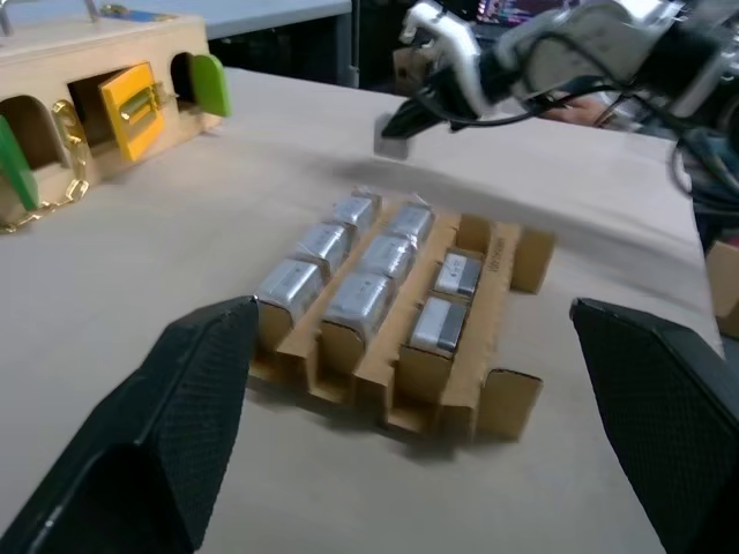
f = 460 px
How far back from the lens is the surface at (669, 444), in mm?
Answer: approx. 69 mm
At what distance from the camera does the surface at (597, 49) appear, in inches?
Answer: approx. 12.9 in
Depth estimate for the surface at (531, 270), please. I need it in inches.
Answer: approx. 13.1 in
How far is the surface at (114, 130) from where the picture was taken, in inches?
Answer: approx. 17.5 in
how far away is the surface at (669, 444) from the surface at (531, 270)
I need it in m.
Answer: approx. 0.277 m
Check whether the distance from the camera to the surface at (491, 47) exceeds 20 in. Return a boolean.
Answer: false
